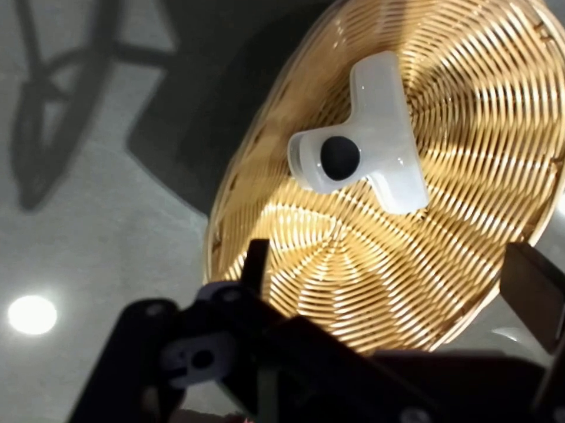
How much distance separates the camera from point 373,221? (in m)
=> 0.279
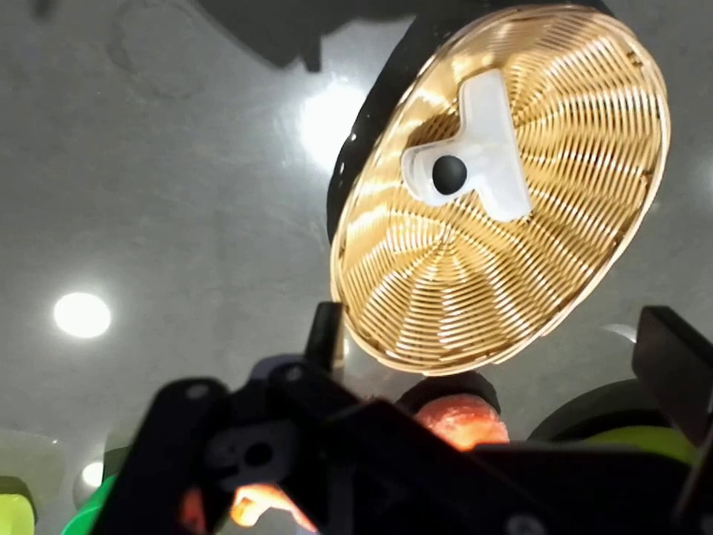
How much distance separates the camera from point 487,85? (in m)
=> 0.304
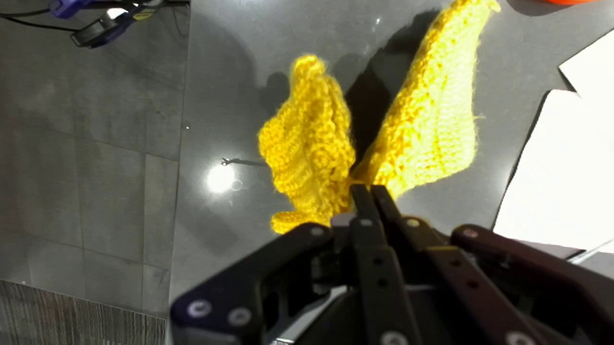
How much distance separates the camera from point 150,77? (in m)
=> 1.230
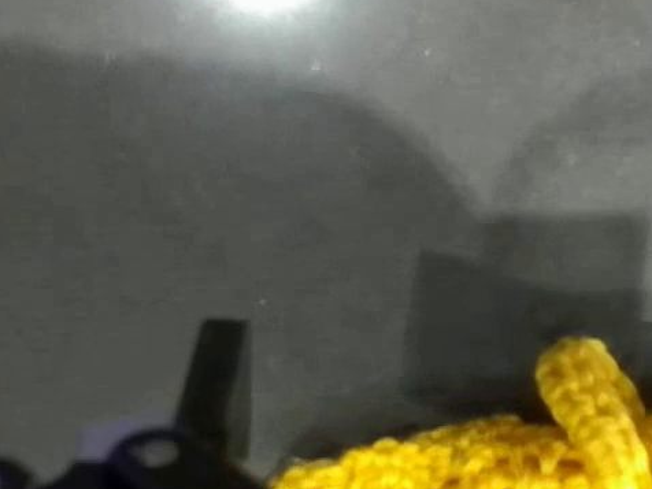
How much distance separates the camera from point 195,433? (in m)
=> 0.123
